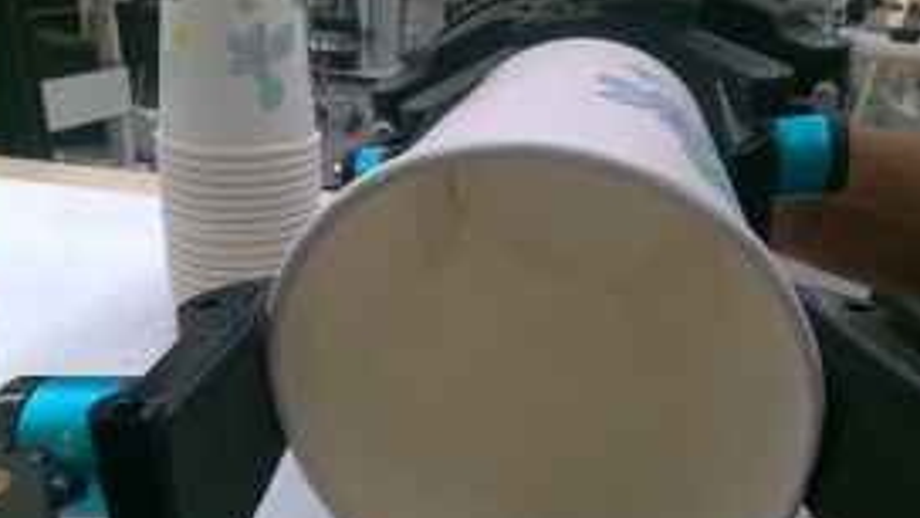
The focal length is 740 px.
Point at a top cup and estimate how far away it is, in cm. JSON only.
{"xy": [235, 103], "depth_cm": 29.8}
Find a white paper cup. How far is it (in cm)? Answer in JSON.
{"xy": [542, 363], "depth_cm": 12.5}
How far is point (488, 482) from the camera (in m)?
0.109
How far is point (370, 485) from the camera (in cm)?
10.1
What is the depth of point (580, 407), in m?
0.118
